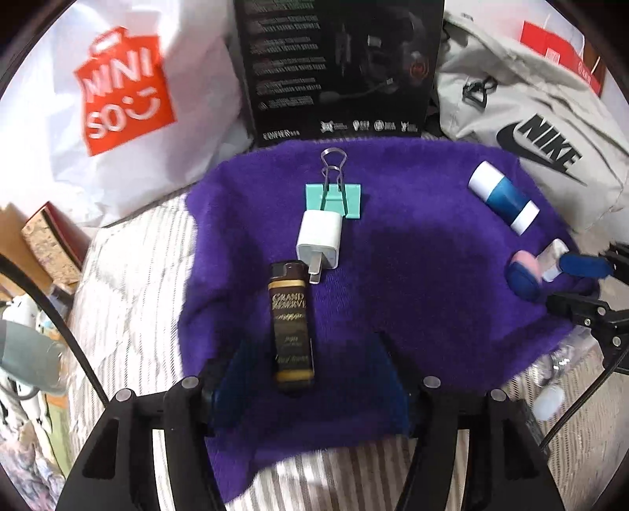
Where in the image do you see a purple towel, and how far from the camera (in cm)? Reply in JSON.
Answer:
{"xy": [413, 275], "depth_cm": 15.7}

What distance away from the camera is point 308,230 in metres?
0.147

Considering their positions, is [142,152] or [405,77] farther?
[405,77]

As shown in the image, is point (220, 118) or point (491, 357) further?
point (220, 118)

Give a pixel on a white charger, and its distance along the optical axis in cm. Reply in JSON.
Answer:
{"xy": [319, 238], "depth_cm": 14.3}

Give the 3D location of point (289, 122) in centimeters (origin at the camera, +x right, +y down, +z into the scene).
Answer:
(-2.4, -16.2, 22.5)

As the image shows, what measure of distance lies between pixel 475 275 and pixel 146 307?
25.9cm

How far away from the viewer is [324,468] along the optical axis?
10.5 centimetres

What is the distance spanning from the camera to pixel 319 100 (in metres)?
0.206

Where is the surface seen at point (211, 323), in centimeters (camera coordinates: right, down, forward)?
(-5.0, 2.6, 11.4)

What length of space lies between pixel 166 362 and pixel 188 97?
202 millimetres

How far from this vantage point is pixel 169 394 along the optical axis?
2.55 inches

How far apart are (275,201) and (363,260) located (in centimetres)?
8.4

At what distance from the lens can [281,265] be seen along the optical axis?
0.501 feet

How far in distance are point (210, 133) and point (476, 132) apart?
0.304 metres

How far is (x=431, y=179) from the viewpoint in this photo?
20.4 centimetres

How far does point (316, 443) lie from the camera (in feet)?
0.362

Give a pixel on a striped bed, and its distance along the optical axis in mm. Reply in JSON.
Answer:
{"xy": [130, 299], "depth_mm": 164}

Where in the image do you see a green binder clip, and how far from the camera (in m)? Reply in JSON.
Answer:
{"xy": [334, 199], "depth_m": 0.174}

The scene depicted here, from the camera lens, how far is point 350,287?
0.156 metres

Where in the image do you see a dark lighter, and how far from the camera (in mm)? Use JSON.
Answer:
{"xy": [292, 326], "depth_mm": 135}
